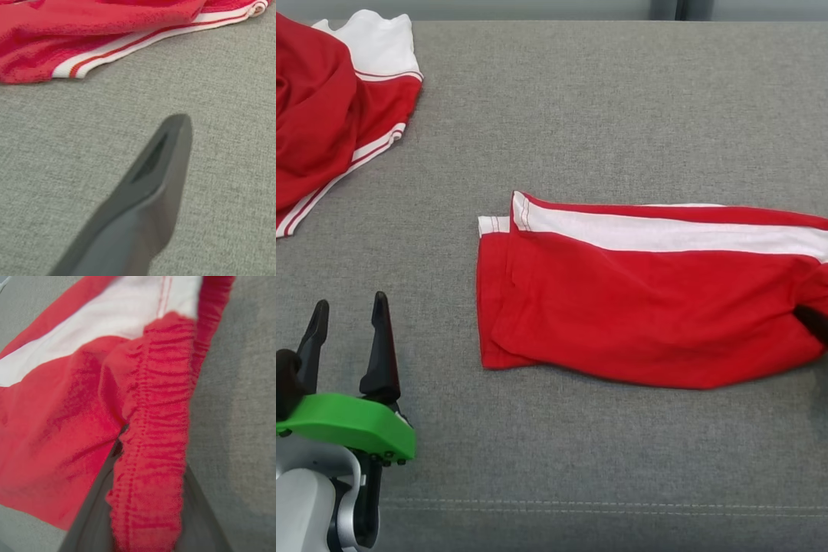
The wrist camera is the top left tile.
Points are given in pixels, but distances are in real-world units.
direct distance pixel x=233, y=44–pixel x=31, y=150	5.5 inches
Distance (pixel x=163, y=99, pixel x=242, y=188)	2.7 inches
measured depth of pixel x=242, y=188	7.6 inches
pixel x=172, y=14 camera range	9.9 inches
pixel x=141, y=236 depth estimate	3.1 inches
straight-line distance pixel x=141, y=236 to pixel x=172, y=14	7.7 inches
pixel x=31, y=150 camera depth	8.4 inches
